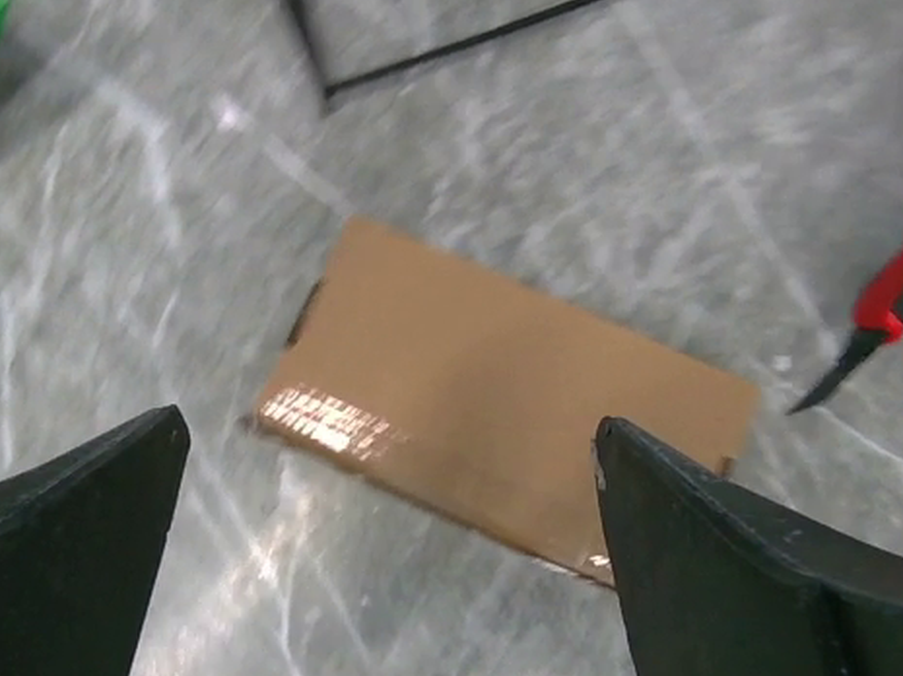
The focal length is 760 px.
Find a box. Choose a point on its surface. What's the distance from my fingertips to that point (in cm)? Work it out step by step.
Where the fingertips would meet: pixel (386, 433), depth ~ 14.9 cm
Box: pixel (439, 377), depth ~ 29.9 cm
Forward = object depth - fingertip depth = 29.9 - 14.9 = 15.0 cm
Right of the fingertips ~ 1.5 cm
Down from the fingertips ~ -0.4 cm
Distance = sqrt(forward**2 + right**2 + down**2) = sqrt(15.0**2 + 1.5**2 + (-0.4)**2) = 15.1 cm
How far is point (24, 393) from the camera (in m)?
0.35
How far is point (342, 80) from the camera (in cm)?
37.5
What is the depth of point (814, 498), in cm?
34.2
